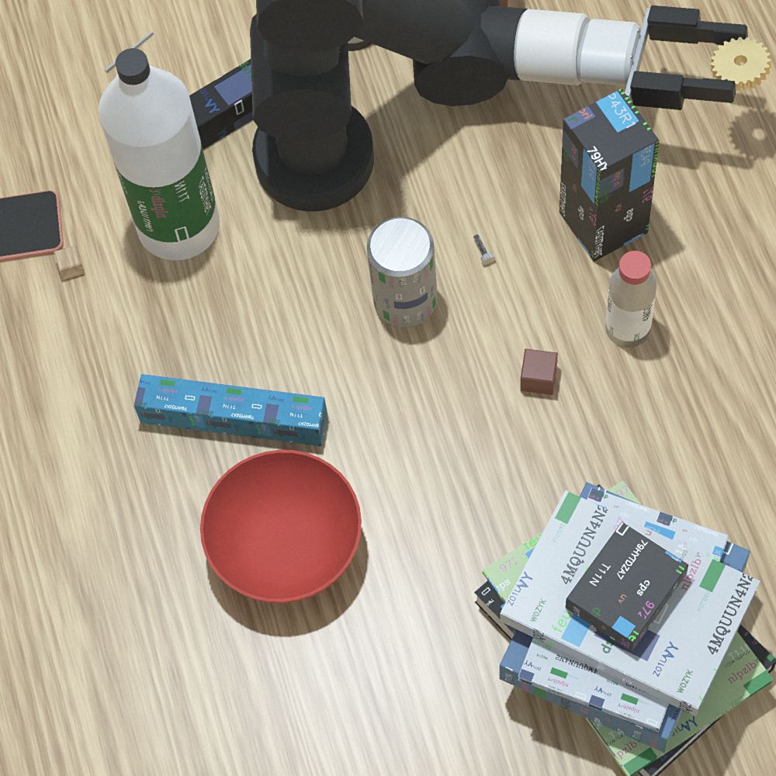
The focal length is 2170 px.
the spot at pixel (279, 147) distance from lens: 2.24 m
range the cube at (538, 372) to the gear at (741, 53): 0.38 m
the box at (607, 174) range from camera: 2.08 m
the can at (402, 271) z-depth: 2.11 m
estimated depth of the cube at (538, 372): 2.16 m
